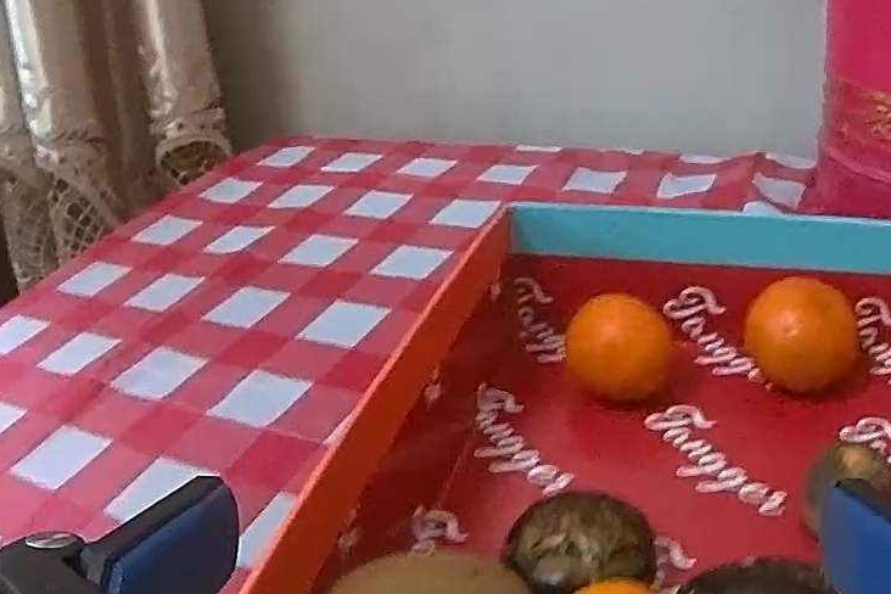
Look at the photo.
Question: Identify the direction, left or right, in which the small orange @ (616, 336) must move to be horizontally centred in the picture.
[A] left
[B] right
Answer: A

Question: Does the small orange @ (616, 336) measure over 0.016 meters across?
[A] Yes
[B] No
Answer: A

